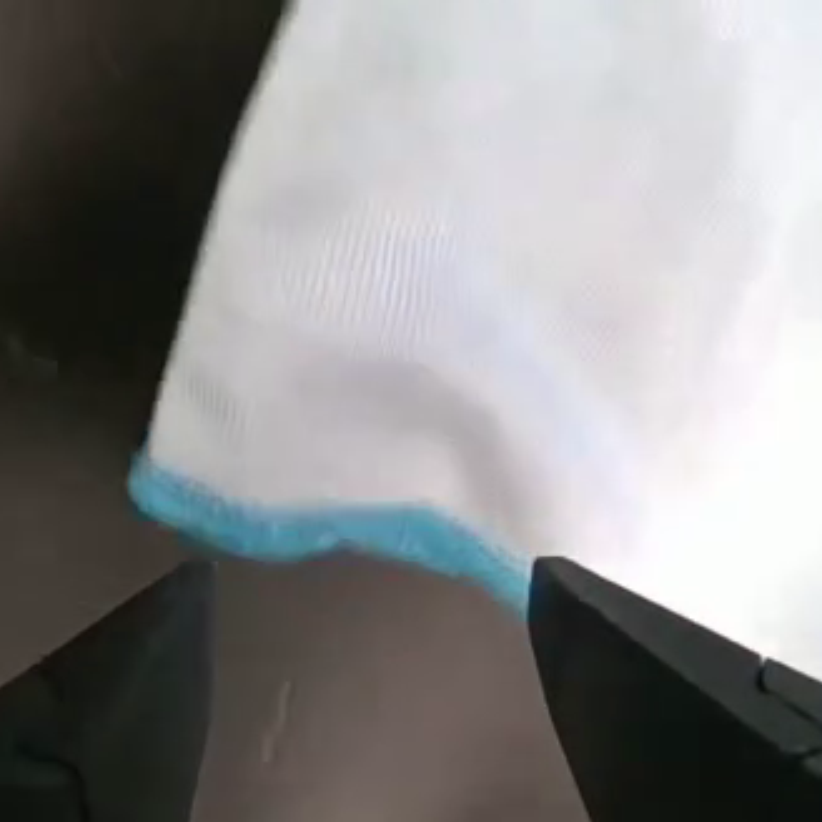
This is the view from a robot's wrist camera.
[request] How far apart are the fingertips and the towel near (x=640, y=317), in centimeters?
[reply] 6.0
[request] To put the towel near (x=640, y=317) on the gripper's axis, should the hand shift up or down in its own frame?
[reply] up
